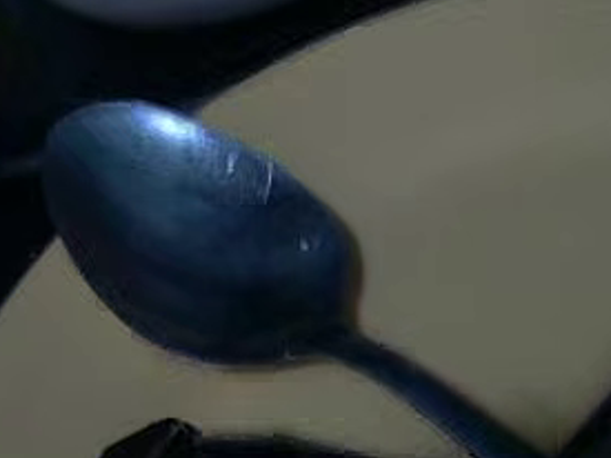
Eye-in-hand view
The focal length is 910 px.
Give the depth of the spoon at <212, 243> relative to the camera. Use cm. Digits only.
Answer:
14.7
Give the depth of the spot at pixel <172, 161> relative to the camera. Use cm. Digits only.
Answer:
14.9
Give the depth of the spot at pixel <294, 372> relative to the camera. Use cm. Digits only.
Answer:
14.6
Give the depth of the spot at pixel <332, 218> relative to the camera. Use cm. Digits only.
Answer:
15.7
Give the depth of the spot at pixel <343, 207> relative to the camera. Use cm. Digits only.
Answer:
16.3
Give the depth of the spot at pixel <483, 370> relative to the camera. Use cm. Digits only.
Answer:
13.6
